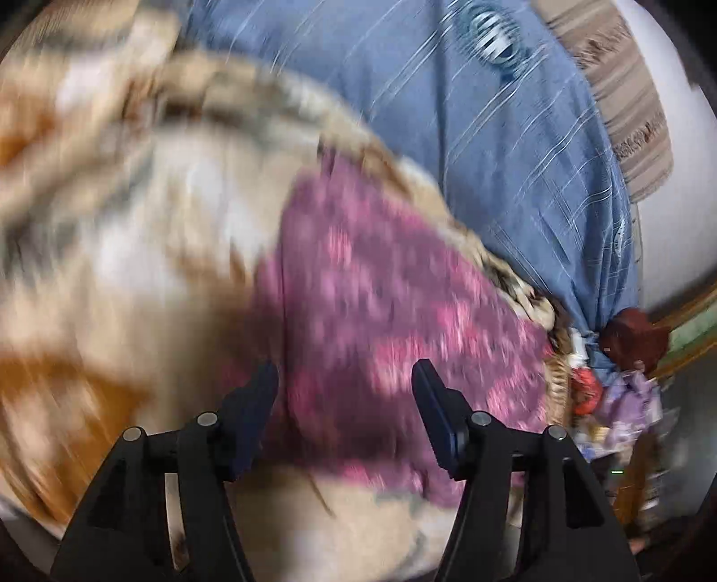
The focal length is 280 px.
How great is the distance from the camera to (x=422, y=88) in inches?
11.37

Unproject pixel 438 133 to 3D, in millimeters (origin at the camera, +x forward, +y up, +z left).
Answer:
(331, 230, -132)

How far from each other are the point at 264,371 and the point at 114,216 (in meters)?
0.122

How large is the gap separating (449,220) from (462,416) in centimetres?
35.9

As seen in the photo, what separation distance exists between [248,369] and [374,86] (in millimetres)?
357

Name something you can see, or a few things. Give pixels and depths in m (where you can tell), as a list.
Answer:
- blue striped quilt (506, 147): 0.342 m
- beige leaf-patterned blanket (134, 269): 0.115 m
- purple floral cloth (380, 291)
- white wall (672, 224)
- brown striped pillow (628, 102)

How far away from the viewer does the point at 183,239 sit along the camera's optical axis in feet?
0.446

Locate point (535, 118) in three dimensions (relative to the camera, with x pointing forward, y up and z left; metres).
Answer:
(0.304, 0.290, -0.312)

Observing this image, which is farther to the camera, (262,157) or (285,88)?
(285,88)

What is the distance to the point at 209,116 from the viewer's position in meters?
0.185

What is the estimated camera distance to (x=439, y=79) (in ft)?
0.916

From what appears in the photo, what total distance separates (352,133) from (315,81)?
94 mm

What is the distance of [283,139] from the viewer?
22.4 cm

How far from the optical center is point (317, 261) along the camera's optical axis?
0.183m

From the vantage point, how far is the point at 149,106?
0.447 ft

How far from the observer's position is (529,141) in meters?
0.332

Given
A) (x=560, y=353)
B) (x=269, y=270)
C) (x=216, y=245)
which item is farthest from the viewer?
(x=560, y=353)

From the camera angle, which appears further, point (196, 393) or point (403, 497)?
point (403, 497)
